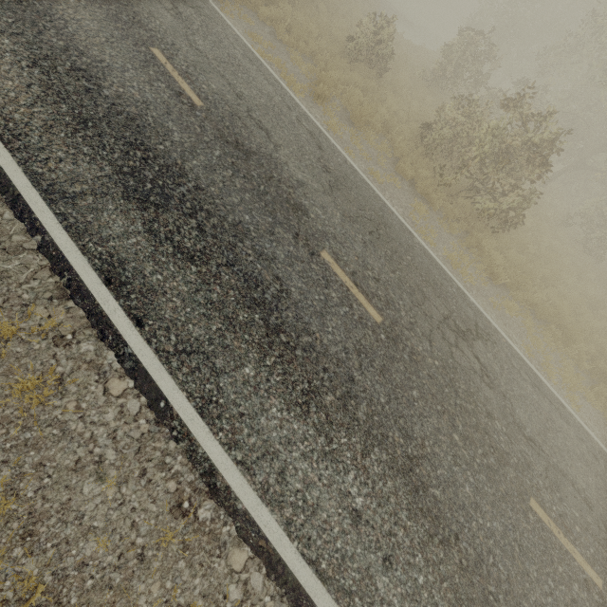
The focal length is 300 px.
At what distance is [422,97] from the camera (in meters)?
15.2

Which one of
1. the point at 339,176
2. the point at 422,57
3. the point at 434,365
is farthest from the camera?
the point at 422,57

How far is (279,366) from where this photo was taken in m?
4.42

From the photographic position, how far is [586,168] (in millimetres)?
16422

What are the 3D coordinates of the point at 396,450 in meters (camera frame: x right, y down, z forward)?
(1.43, 2.24, 4.64)

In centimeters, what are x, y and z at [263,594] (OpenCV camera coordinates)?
(-43, 312, 326)

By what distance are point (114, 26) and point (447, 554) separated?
11233 millimetres

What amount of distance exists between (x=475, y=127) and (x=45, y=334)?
12.8 metres

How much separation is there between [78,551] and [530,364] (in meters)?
9.53

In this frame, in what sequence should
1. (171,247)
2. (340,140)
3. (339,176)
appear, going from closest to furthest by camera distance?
(171,247), (339,176), (340,140)

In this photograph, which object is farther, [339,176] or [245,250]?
[339,176]

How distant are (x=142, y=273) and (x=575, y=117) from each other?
966 inches

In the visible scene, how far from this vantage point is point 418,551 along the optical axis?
4.07m

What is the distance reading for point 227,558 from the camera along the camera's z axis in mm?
3281

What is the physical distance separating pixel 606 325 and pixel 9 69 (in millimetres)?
18088

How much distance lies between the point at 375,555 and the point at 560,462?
5.15 meters

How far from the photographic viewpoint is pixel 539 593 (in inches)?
181

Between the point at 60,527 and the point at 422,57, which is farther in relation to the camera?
the point at 422,57

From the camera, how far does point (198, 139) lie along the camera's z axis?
5.88 meters

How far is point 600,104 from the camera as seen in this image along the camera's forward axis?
18.3 metres

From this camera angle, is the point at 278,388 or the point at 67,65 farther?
the point at 67,65

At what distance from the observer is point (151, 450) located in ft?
11.2

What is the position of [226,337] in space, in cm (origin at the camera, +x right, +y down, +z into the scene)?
(-109, 47, 427)
